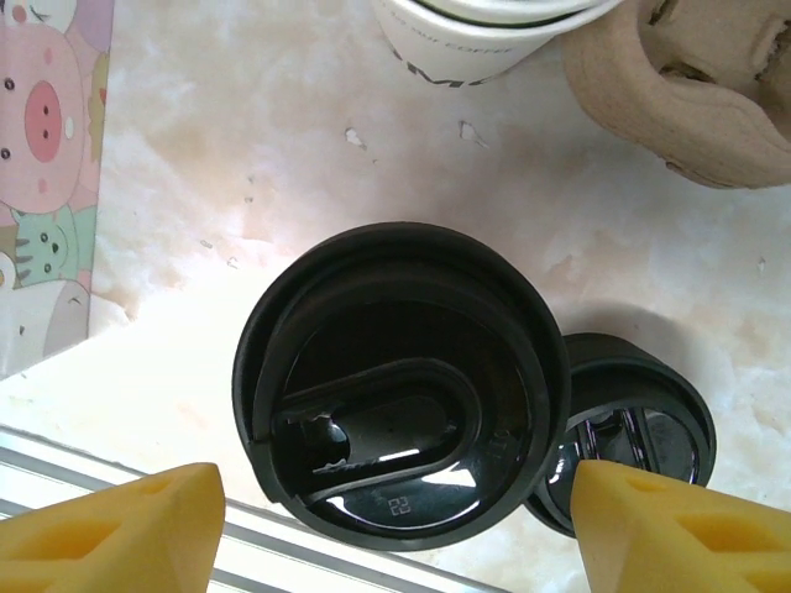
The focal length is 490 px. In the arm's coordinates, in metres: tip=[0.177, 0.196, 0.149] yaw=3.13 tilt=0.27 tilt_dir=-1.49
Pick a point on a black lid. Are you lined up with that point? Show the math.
Black lid: pixel (402, 386)
Spot straight below the gripper: (400, 436)
Offset right in the picture ≈ 0.001 m
Offset up in the picture ≈ 0.012 m
Picture right, in the arm's axes = (cos(yaw), sin(yaw)) = (cos(3.13), sin(3.13)) = (-1.000, 0.012)
Picture up, in the arm's axes = (-sin(yaw), cos(yaw)) = (-0.012, -1.000)
Move = offset right × picture right + offset up × picture up = 0.001 × (-1.000, 0.012) + 0.012 × (-0.012, -1.000) = (-0.001, -0.012) m
Goal = tip + move = (0.177, 0.196) + (-0.001, -0.012) = (0.176, 0.184) m
Distance to move = √((-0.001)² + (-0.012)²) = 0.012 m
Lined up (within 0.02 m)? 0.012 < 0.02, so yes
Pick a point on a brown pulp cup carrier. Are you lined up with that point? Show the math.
Brown pulp cup carrier: pixel (712, 110)
Spot straight below the gripper: (400, 436)
Offset right in the picture ≈ 0.092 m
Offset up in the picture ≈ 0.080 m
Picture right, in the arm's axes = (cos(yaw), sin(yaw)) = (cos(3.13), sin(3.13)) = (-1.000, 0.012)
Picture up, in the arm's axes = (-sin(yaw), cos(yaw)) = (-0.012, -1.000)
Move = offset right × picture right + offset up × picture up = 0.092 × (-1.000, 0.012) + 0.080 × (-0.012, -1.000) = (-0.093, -0.079) m
Goal = tip + move = (0.177, 0.196) + (-0.093, -0.079) = (0.084, 0.117) m
Distance to move = √((-0.093)² + (-0.079)²) = 0.122 m
Lined up (within 0.02 m)? 0.122 ≥ 0.02, so no
